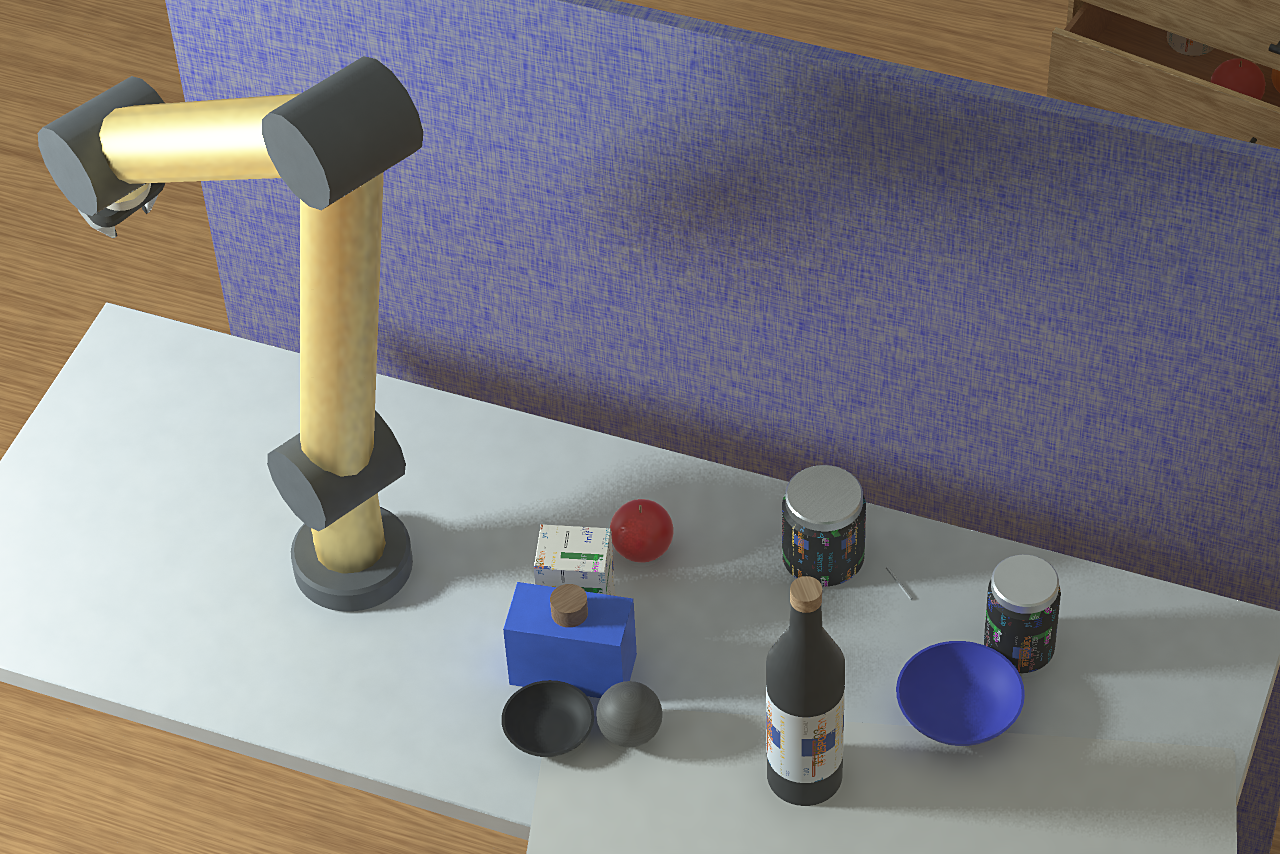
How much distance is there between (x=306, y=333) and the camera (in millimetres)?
2953

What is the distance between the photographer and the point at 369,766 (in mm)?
3140

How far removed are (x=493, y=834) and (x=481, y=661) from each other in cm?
99.7

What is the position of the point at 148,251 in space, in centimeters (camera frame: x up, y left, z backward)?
(27.9, 78.2, -492.7)

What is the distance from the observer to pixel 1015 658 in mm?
3164

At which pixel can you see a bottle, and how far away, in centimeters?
[805, 703], 296.0 centimeters

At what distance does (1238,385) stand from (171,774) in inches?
64.92

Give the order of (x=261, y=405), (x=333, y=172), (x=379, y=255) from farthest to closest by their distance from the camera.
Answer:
1. (x=261, y=405)
2. (x=379, y=255)
3. (x=333, y=172)

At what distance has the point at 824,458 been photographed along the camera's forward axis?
3.730m

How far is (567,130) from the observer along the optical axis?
3.474 m

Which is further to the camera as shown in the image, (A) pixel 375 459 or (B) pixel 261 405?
(B) pixel 261 405

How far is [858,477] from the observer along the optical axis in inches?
146.96

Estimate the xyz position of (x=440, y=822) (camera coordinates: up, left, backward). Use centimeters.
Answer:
(-53.5, 27.0, -418.8)

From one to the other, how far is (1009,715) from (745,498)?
1.328 ft

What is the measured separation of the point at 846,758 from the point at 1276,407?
65.6cm

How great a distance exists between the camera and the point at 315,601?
3.274 meters

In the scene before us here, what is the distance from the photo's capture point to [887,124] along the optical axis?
10.784 feet

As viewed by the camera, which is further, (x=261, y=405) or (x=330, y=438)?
(x=261, y=405)
